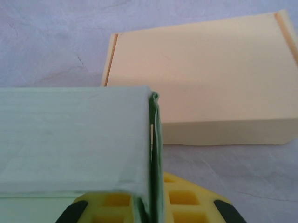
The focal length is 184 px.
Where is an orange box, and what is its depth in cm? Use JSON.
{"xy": [200, 78], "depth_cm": 13.4}
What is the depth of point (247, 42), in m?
0.141
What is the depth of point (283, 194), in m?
0.127
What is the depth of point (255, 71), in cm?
12.8
